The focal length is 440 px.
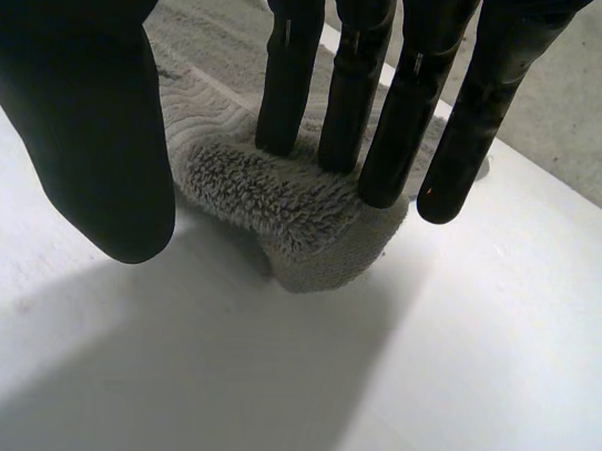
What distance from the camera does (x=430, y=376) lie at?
7.96 inches

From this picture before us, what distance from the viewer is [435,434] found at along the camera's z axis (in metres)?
0.183

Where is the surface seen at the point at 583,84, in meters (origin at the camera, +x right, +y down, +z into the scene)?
(0.339, -0.169, 0.529)

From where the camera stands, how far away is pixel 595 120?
53.4 cm

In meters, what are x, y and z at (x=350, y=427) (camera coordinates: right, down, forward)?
(0.020, 0.081, 0.173)

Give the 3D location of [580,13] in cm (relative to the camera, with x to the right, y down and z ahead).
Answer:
(32.2, -24.4, 51.2)

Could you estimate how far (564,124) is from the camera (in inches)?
21.67

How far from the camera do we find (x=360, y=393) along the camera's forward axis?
18.5 centimetres

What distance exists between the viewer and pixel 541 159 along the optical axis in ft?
1.885

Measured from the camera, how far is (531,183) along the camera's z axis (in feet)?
1.617

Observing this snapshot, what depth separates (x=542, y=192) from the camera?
1.588 feet

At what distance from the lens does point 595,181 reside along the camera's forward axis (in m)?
0.552
